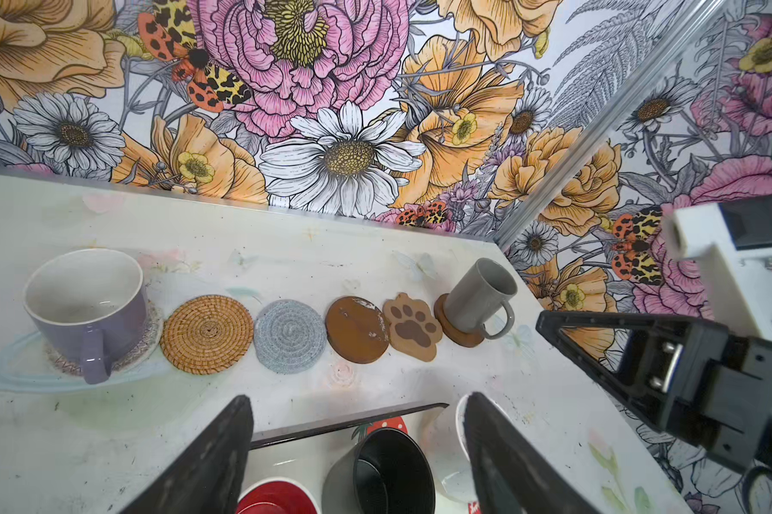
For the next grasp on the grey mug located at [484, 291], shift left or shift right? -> It's right for the grey mug located at [484, 291].
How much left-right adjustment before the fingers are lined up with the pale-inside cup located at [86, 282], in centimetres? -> About 30.0 cm to the left, I think.
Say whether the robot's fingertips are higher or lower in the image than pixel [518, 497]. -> The robot's fingertips are higher in the image.
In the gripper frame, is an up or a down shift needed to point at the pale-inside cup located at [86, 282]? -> Move the gripper down.
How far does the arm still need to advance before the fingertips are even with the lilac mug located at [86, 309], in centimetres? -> Approx. 21.3 cm.
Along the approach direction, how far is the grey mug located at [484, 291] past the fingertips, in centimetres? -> The grey mug located at [484, 291]: 33.8 cm.
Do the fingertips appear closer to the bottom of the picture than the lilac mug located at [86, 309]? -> Yes.
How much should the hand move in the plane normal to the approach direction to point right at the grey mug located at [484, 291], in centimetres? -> Aligning the claw with the grey mug located at [484, 291] in the tool frame takes 21.2 cm to the right and 19.1 cm down.
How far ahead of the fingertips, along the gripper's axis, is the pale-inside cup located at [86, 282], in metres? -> Roughly 0.211 m.
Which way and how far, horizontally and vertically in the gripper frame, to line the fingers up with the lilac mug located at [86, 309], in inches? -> Go 12.4 in to the left and 4.9 in down.
